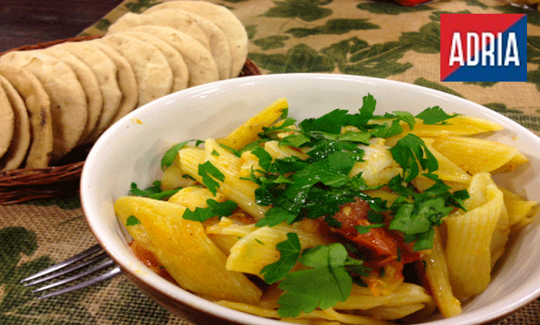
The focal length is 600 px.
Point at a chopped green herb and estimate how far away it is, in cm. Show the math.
Location: (324, 278)
Endpoints: (278, 312), (349, 256)
Size in the image = √((349 − 278)² + (312 − 256)²) = 90 px
Actual size ≈ 2.9 cm
Distance = focal length × actual size / size in the image = 600 × 2.9 / 90 = 19.3 cm
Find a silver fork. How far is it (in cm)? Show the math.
Location: (72, 266)
Endpoints: (24, 286), (113, 261)
Size in the image = √((113 − 24)² + (286 − 261)²) = 92 px
Actual size ≈ 4.1 cm
Distance = focal length × actual size / size in the image = 600 × 4.1 / 92 = 26.7 cm
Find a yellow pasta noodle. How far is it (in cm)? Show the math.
Location: (187, 250)
Endpoints: (125, 196), (256, 302)
Size in the image = √((256 − 125)² + (302 − 196)²) = 169 px
Actual size ≈ 5.7 cm
Distance = focal length × actual size / size in the image = 600 × 5.7 / 169 = 20.2 cm
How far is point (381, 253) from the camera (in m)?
0.194
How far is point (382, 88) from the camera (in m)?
0.261
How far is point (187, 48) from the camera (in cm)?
37.0
